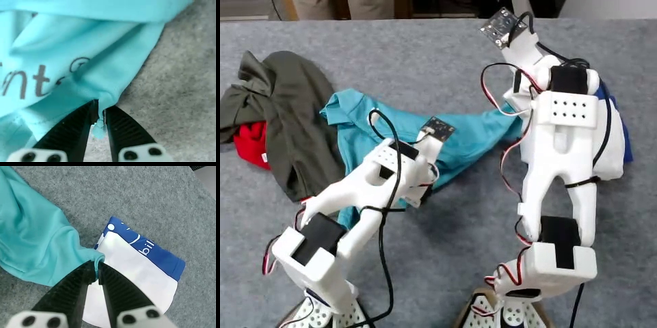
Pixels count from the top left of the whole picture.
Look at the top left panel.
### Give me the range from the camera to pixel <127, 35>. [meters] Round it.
0.10 m

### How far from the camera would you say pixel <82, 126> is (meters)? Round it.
0.10 m

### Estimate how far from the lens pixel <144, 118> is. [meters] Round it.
0.13 m

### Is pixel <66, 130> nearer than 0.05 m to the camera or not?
nope

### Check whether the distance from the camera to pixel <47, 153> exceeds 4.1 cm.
yep

